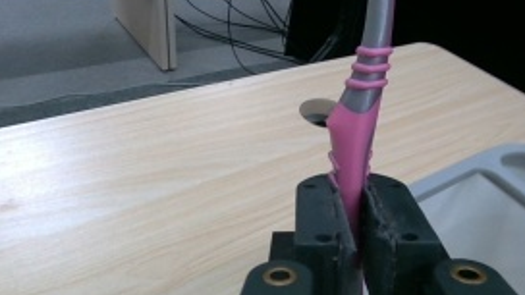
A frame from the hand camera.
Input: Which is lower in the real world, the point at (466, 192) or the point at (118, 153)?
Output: The point at (118, 153).
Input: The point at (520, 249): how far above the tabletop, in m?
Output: About 0.086 metres.
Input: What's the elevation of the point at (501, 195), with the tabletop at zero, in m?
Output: About 0.103 metres.
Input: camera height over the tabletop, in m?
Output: About 0.206 metres.
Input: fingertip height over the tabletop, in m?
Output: About 0.129 metres.
